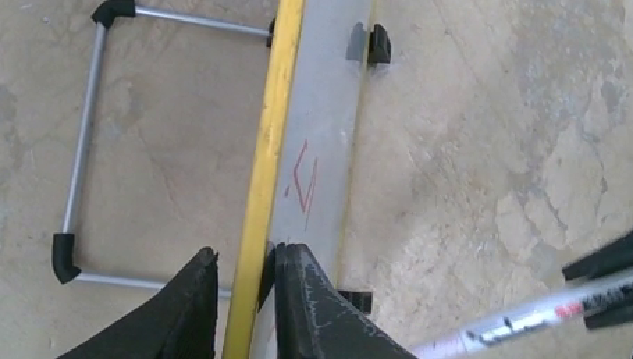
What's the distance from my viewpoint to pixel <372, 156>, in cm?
36.4
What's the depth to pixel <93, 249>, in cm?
31.5
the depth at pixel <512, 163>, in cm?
39.0
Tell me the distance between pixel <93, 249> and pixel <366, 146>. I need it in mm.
167
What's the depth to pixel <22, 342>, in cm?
30.1
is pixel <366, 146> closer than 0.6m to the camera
Yes
